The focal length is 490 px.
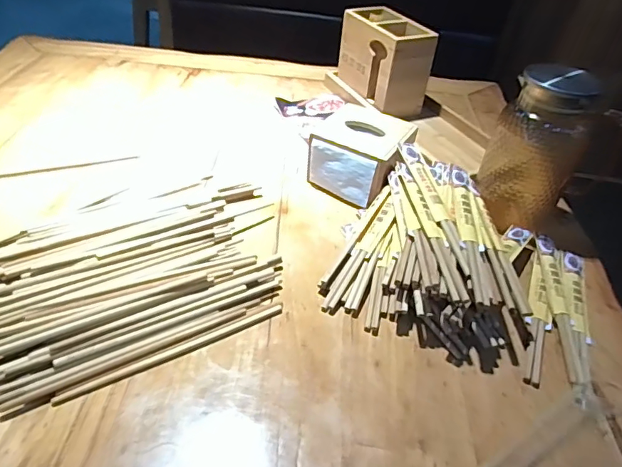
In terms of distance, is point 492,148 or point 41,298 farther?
point 492,148

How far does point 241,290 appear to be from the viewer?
1.796ft

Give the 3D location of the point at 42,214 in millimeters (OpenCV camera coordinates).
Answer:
(-355, -24, 647)

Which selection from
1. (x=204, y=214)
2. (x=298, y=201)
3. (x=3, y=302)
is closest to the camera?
(x=3, y=302)

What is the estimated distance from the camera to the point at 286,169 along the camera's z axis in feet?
2.56

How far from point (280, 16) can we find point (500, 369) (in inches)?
66.74

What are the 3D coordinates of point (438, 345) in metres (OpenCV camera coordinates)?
(0.138, 0.121, 0.534)

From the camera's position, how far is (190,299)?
0.53 m

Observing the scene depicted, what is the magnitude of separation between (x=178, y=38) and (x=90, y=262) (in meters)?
1.61

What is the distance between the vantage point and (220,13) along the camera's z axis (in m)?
1.86

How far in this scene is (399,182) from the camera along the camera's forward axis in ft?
2.14

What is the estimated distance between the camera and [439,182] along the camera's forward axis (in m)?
0.64

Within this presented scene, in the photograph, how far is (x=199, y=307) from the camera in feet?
1.72

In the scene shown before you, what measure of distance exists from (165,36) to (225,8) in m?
0.28

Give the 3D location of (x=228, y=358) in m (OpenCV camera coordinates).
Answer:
(-0.084, 0.127, 0.501)

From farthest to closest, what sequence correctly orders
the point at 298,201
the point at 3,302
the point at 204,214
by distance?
the point at 298,201 → the point at 204,214 → the point at 3,302

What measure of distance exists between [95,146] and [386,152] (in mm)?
458

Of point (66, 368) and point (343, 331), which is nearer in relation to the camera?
point (66, 368)

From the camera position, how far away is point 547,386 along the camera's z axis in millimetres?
498

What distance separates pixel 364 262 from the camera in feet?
1.96

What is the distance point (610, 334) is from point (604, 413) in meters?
0.12

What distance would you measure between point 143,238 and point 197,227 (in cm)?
6.5
